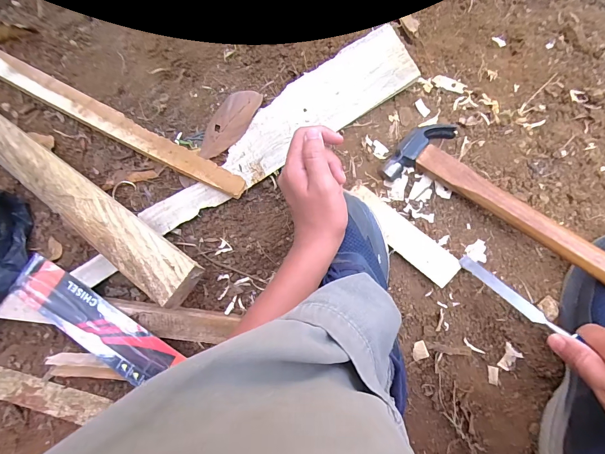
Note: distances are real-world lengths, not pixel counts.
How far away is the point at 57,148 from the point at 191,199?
0.217 m

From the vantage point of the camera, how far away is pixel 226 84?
0.472 meters

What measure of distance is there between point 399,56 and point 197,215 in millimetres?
332

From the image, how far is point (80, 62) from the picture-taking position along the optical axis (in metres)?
0.490

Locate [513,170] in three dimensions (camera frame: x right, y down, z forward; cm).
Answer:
(25.4, -6.8, 41.3)

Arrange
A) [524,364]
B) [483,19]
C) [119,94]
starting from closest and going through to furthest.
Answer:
[524,364], [119,94], [483,19]

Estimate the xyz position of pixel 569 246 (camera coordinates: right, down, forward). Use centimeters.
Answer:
(27.0, 2.0, 34.6)

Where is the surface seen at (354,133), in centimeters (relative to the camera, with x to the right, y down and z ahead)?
(6.8, -12.1, 44.5)

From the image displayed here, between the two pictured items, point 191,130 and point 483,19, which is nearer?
point 191,130

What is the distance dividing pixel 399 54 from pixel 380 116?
7.6 cm

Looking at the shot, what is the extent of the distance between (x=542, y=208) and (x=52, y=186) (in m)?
0.594

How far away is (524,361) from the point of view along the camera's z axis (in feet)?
1.280

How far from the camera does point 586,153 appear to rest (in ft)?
1.387

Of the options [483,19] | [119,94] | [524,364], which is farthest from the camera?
[483,19]

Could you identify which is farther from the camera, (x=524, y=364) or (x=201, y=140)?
(x=201, y=140)

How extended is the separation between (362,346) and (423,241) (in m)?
0.241

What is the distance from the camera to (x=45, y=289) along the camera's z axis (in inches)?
18.74

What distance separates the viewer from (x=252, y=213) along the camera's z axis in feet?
1.566

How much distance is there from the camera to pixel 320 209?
1.076 feet

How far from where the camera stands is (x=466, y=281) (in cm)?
41.8

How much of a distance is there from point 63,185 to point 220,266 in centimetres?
21.7

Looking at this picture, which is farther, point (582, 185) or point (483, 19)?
point (483, 19)

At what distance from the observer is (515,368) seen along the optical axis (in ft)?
1.282
